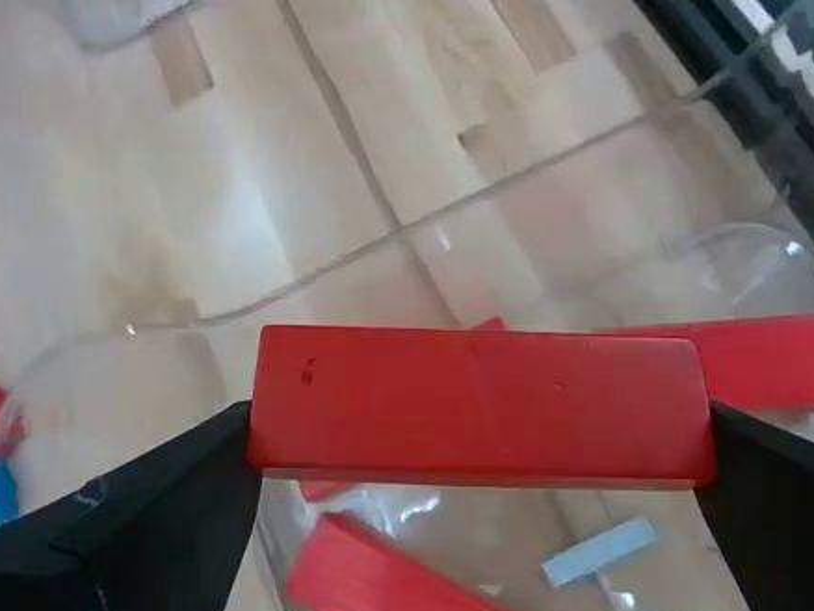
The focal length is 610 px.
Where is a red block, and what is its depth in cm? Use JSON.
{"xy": [441, 407], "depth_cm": 9.5}
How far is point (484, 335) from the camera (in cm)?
10.0
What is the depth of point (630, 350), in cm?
10.0
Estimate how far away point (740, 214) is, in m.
0.230
